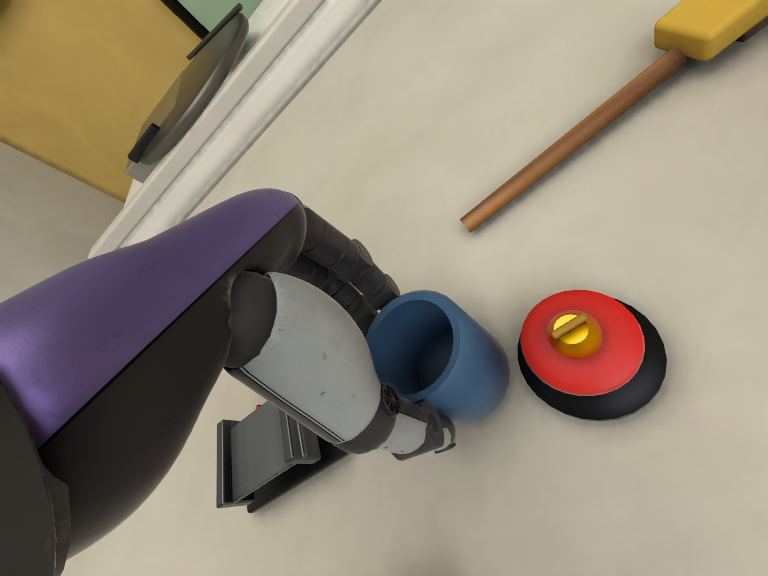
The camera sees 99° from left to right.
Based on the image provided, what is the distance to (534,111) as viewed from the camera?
393 millimetres

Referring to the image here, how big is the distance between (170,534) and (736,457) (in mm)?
653

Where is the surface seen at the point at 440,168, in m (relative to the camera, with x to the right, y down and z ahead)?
(0.078, -0.165, 0.449)

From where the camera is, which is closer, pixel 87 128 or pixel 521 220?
pixel 521 220

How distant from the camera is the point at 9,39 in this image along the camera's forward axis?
158.8 cm

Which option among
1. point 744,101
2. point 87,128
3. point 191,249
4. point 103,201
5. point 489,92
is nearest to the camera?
point 191,249

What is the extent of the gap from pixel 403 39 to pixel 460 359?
0.708 meters

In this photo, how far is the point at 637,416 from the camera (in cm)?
23.1

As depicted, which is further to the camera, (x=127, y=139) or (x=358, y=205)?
(x=127, y=139)

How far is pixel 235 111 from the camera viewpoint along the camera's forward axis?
3.005 feet

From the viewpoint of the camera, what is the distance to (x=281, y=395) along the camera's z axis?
0.132 metres

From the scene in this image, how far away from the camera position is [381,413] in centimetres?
16.0

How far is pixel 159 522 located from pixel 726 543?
0.669 m

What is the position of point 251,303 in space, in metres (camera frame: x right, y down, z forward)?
(-0.049, 0.006, 0.119)

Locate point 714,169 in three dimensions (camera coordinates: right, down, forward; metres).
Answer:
(0.266, -0.095, 0.263)

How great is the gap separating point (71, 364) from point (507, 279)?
0.323m

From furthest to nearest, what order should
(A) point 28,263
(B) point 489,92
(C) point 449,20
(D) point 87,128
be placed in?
(D) point 87,128, (A) point 28,263, (C) point 449,20, (B) point 489,92

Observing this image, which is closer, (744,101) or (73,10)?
(744,101)

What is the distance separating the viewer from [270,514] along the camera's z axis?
387mm

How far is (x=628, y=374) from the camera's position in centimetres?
20.3

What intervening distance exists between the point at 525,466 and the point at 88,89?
264.6cm

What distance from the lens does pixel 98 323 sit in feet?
0.258

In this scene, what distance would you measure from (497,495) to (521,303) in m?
0.165
